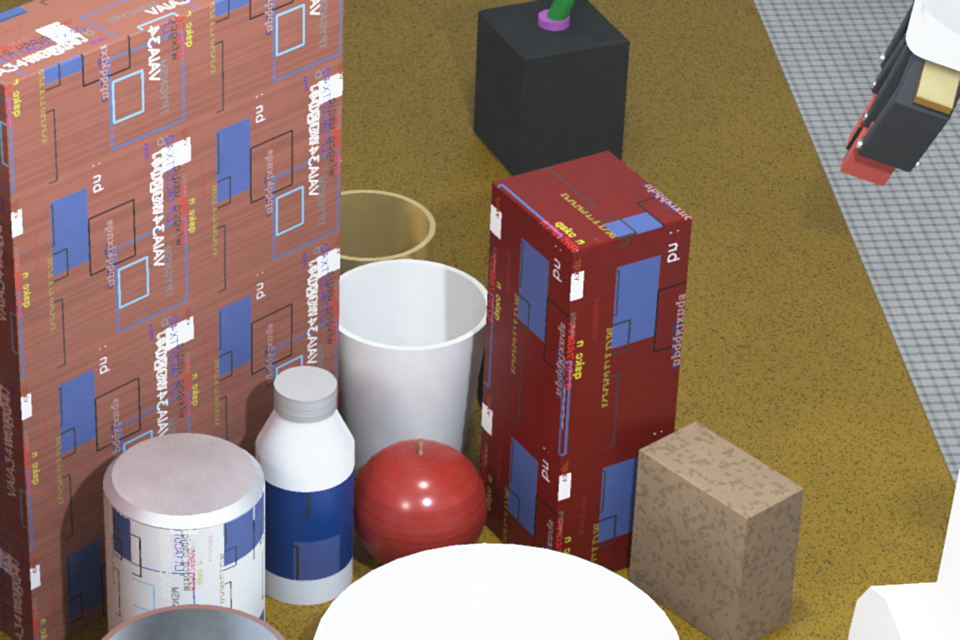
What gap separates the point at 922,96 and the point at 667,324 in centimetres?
22.2

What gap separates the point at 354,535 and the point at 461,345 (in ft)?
0.369

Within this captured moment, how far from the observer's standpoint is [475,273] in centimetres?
179.5

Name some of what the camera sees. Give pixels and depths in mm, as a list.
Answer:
- bottle [307, 490]: 1491 mm

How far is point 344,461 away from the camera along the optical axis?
149.4 centimetres

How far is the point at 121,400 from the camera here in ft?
4.784

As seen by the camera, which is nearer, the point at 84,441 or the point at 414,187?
the point at 84,441

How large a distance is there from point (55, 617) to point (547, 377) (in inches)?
10.30

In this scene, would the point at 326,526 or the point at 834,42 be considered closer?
the point at 326,526

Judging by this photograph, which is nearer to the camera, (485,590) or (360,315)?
(485,590)

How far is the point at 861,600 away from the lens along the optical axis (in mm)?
1281

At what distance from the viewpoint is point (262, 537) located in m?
1.440

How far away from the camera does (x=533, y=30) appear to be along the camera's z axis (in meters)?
1.866

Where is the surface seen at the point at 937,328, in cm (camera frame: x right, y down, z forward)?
(45.4, 0.8, 308.9)

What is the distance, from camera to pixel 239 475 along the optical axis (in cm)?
142.9

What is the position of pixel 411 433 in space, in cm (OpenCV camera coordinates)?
(-3.5, 5.8, 158.3)

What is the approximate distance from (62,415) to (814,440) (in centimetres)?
43.8

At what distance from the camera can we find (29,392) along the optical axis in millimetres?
1410
